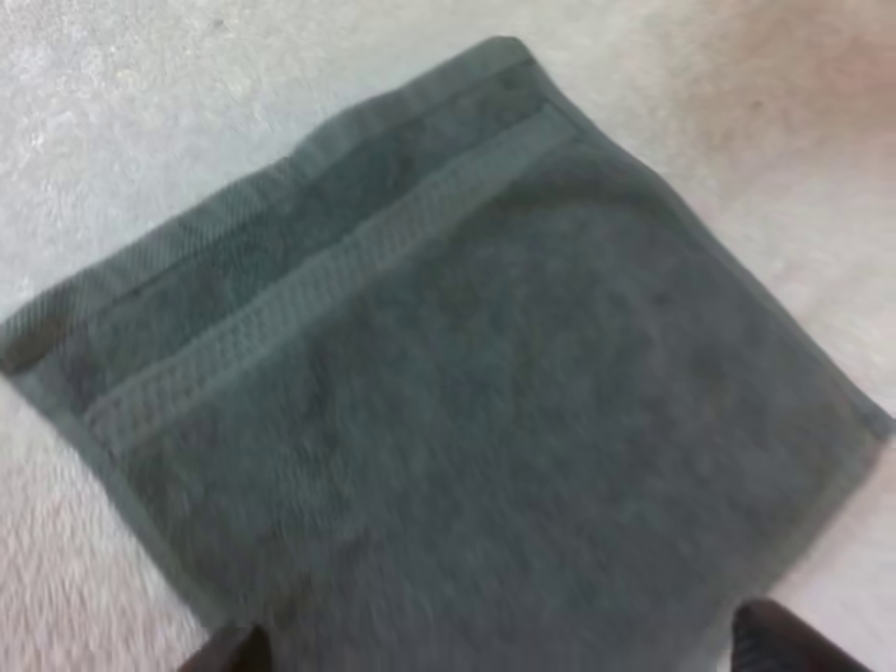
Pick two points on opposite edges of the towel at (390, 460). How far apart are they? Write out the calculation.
Real size ≈ 27.1 cm
Opposite edges: (195, 612), (700, 221)
Size in the image = √((700 − 195)² + (612 − 221)²) = 639 px
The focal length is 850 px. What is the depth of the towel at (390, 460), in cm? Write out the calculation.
Distance from the camera = focal length × real size / size in the image = 850 × 27.1 / 639 = 36.0 cm
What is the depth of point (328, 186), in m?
0.351
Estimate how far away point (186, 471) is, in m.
0.307
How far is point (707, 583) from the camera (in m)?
0.353
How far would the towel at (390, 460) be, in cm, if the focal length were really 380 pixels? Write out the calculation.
Distance from the camera = focal length × real size / size in the image = 380 × 27.1 / 639 = 16.1 cm
